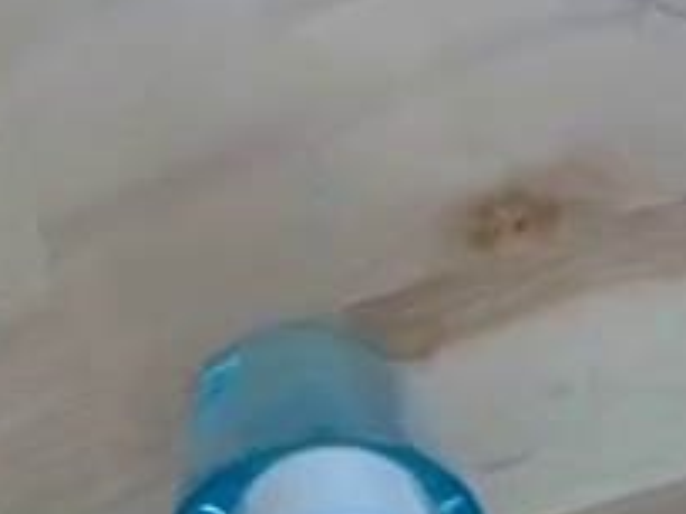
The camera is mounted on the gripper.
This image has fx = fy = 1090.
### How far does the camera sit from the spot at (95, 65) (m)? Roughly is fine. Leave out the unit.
0.17

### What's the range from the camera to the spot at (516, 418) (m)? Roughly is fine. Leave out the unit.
0.19

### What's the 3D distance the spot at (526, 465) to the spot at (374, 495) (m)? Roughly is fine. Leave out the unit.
0.10

